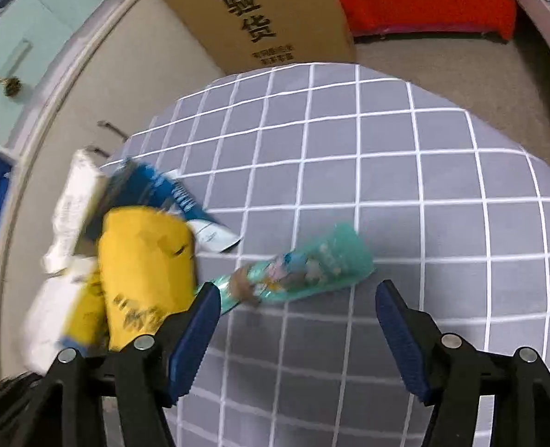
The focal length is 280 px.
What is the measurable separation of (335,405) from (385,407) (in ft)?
0.092

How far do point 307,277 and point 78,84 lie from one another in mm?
702

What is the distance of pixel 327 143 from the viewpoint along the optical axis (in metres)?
0.186

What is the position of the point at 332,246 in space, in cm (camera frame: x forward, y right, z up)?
(13.8, 2.8, -1.1)

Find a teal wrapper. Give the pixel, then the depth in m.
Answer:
(311, 268), 0.141 m

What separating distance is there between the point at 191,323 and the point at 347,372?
0.317ft

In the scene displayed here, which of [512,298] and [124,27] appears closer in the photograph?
[512,298]

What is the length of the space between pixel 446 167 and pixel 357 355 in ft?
0.394

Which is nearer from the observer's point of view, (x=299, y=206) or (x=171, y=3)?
(x=299, y=206)

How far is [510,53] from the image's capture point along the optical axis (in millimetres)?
761

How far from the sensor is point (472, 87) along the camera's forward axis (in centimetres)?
82.3

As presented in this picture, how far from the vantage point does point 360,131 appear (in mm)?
177

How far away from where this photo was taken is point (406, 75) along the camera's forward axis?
962 millimetres

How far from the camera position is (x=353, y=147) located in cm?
17.6

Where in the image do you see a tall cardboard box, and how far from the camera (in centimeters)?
[260, 7], 67.4 centimeters

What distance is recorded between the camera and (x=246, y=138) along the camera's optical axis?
0.722 ft

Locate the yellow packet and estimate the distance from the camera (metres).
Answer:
(144, 270), 0.171 metres

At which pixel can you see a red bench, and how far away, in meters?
(421, 2), 0.766 meters

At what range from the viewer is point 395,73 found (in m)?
0.987

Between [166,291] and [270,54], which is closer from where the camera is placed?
[166,291]

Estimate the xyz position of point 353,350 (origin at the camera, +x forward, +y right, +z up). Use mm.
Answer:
(139, 41, -69)
